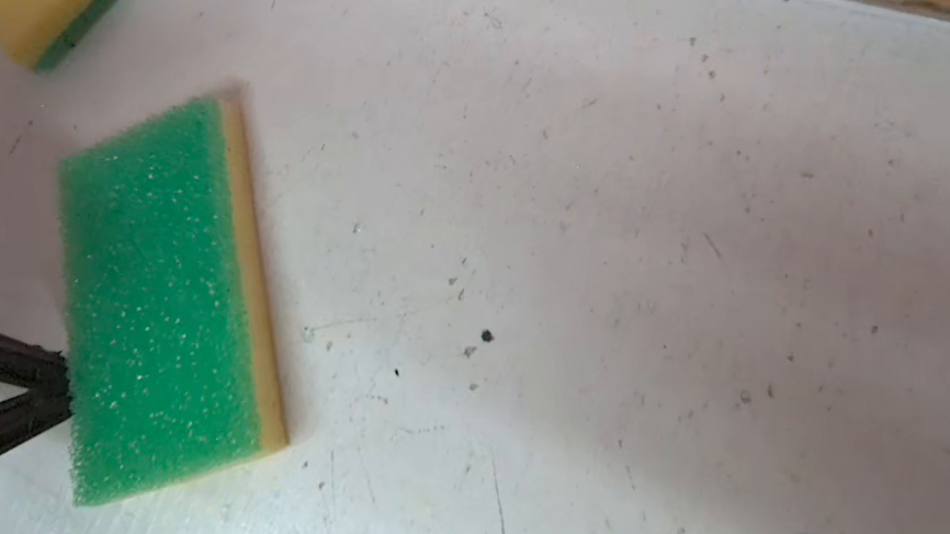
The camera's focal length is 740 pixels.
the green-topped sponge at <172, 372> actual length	11.9 centimetres
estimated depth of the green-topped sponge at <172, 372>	24.7 centimetres
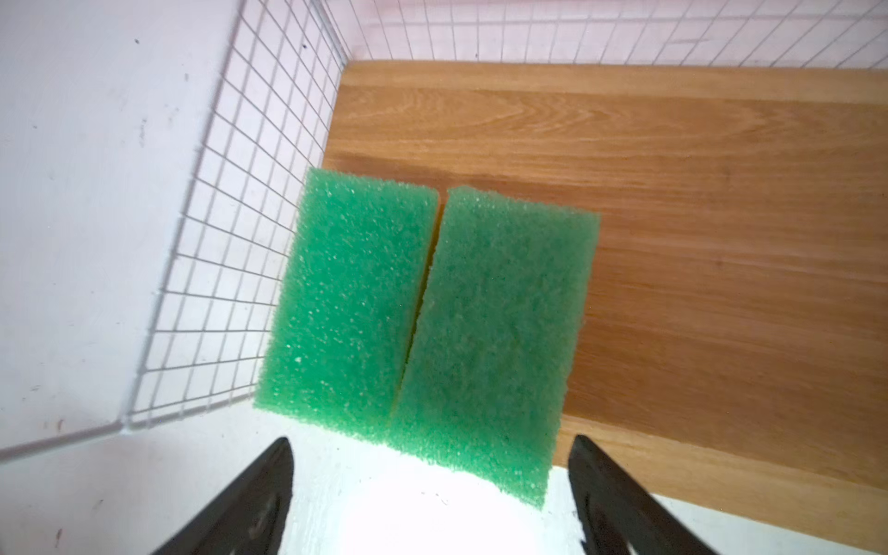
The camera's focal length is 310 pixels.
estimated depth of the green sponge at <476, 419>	13.4 centimetres
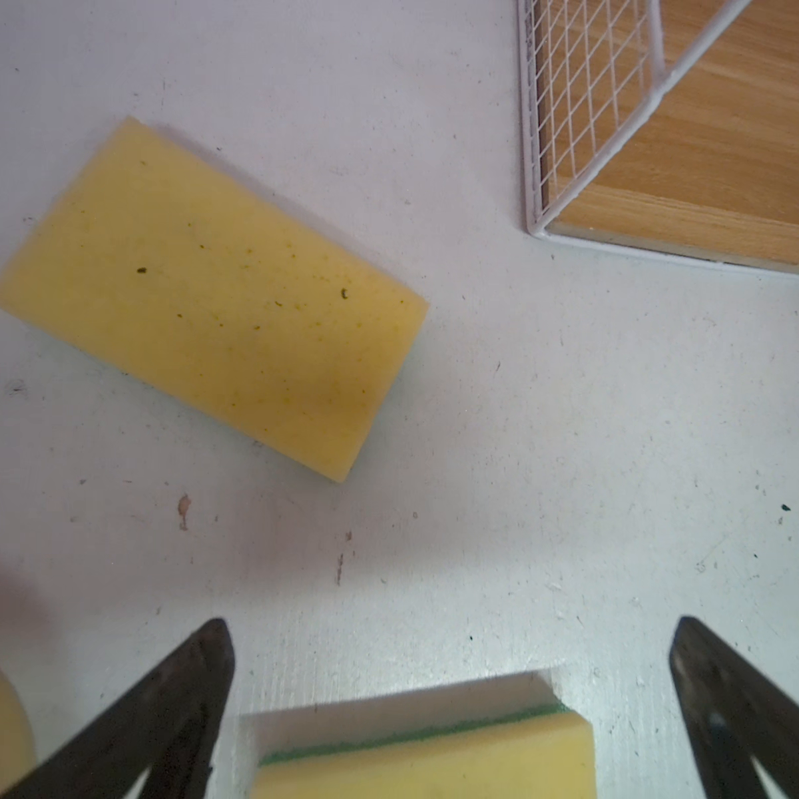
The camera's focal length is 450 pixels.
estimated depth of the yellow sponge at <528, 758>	15.1 centimetres
